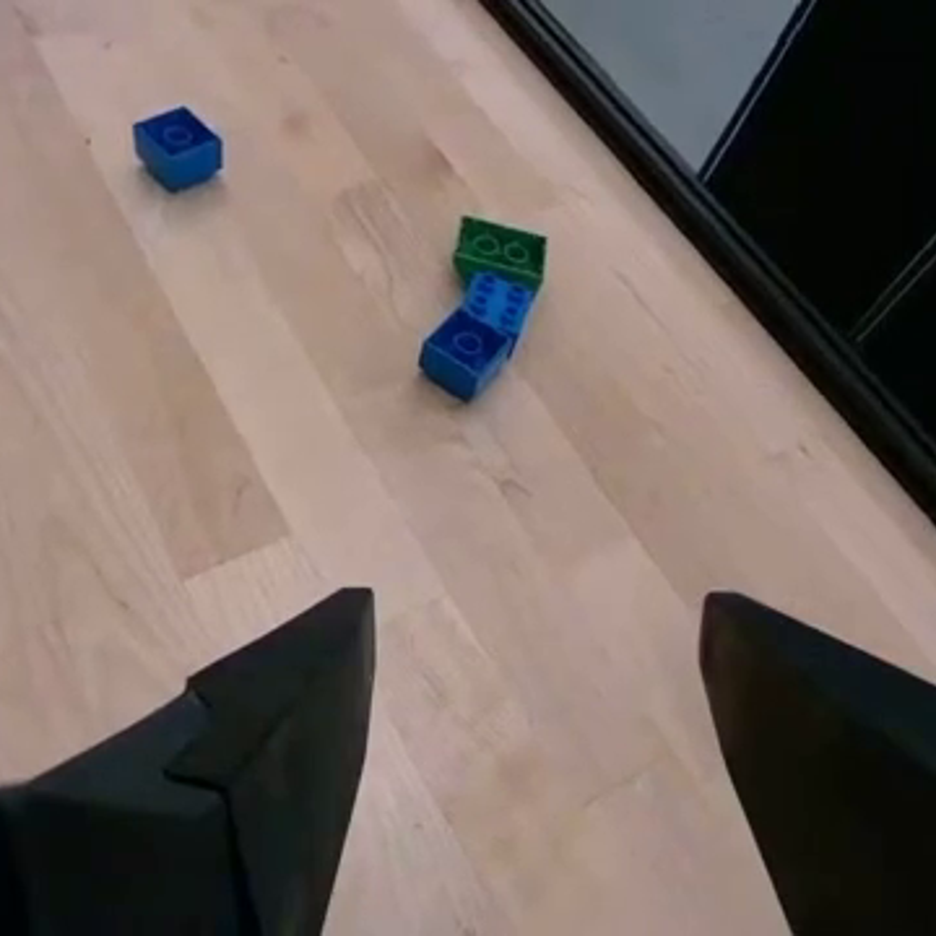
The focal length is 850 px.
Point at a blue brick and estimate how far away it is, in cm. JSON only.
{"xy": [175, 146], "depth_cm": 42.4}
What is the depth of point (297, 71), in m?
0.512
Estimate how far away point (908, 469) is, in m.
0.440
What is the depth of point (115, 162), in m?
0.438
